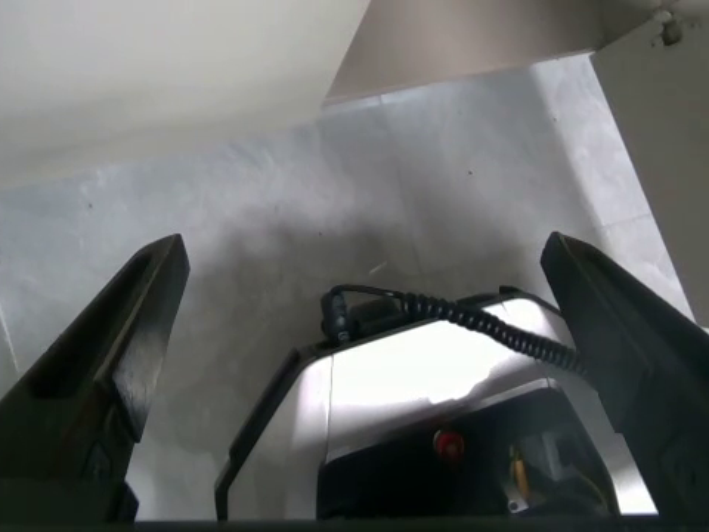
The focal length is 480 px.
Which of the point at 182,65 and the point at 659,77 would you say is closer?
the point at 182,65

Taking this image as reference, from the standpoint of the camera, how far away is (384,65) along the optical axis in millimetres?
556

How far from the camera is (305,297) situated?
0.661 meters

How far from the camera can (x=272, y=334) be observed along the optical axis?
0.654m

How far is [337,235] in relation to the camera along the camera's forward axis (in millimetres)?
667

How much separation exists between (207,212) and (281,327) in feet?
0.599

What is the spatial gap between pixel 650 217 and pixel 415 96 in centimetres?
44.0

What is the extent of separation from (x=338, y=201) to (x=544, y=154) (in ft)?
1.077

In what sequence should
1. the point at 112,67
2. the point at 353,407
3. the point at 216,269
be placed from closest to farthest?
the point at 112,67, the point at 353,407, the point at 216,269

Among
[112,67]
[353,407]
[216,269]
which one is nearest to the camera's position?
[112,67]

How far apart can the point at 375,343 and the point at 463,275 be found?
0.329m

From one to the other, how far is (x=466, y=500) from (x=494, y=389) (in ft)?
0.365

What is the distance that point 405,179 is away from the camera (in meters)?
0.687

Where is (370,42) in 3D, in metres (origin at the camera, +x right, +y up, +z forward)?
(0.017, 0.254, 0.548)

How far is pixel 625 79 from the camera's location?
23.71 inches

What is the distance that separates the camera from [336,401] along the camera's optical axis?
43.0 centimetres

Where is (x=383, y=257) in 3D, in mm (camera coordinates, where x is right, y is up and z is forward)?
(40, 12, 688)

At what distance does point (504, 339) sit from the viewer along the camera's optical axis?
0.454 metres

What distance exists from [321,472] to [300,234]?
1.056 feet

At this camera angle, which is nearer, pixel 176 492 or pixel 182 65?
pixel 182 65

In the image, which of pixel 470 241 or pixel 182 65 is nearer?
pixel 182 65

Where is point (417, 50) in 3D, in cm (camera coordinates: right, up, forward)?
(7.2, 25.0, 56.4)

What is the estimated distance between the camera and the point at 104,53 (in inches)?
10.90
